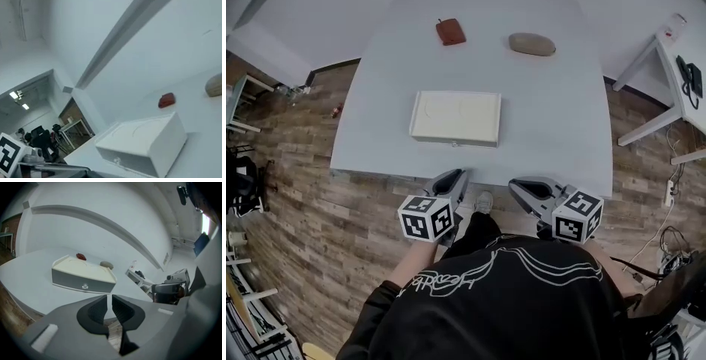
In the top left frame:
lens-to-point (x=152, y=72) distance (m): 1.2
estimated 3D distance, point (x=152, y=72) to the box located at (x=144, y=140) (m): 1.0
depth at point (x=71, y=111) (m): 3.8
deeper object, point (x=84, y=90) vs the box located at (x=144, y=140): point (x=84, y=90)
